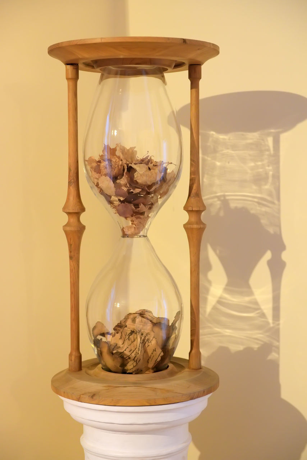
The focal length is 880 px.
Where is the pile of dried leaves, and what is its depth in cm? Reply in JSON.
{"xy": [129, 183], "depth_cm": 140.8}
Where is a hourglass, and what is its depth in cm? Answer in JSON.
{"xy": [134, 203], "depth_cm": 142.4}
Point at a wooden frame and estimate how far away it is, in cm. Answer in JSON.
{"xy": [194, 202], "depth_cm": 145.7}
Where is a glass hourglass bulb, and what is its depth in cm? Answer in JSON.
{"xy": [134, 201], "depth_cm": 142.3}
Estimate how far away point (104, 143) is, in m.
1.43
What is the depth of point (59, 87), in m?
1.73
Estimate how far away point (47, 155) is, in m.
1.72
